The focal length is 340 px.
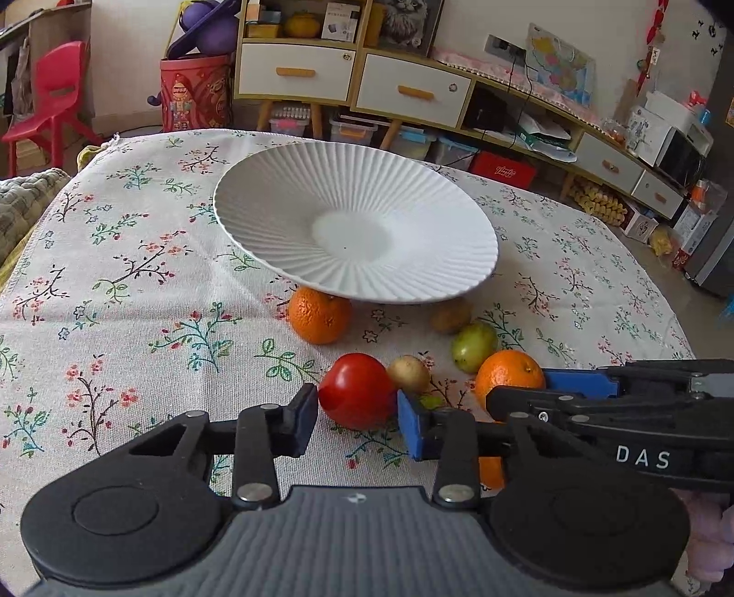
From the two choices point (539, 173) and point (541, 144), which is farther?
point (539, 173)

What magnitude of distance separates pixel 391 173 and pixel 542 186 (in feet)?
4.535

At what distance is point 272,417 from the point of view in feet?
0.342

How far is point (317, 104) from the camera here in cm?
98.3

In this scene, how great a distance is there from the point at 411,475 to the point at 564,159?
140.7 centimetres

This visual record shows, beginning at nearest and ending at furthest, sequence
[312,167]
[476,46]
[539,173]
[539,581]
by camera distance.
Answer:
[539,581] → [312,167] → [476,46] → [539,173]

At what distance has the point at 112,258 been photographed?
0.203 m

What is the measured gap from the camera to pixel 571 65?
0.977 meters

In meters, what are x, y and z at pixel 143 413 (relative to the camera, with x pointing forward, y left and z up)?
(0.145, 0.109, -0.050)

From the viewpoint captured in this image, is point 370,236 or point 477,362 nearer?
point 477,362

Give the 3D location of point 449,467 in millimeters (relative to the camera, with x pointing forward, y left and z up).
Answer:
(70, -21, -35)

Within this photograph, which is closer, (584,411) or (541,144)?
(584,411)

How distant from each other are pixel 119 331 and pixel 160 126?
140.5 cm

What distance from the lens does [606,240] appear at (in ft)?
1.411

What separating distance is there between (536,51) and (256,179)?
4.794 ft

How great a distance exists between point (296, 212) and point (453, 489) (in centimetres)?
23.8

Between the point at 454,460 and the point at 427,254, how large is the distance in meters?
0.195

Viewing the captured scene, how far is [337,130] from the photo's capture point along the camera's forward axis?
1.081 metres

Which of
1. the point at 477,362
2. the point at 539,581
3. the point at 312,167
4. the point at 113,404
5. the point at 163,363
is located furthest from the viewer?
the point at 312,167

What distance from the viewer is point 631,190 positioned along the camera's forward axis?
1.201 metres

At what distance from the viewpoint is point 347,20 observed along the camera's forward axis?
2.707 ft

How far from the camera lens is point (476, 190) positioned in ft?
1.322

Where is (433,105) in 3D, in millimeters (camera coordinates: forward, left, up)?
(980, -257, 703)
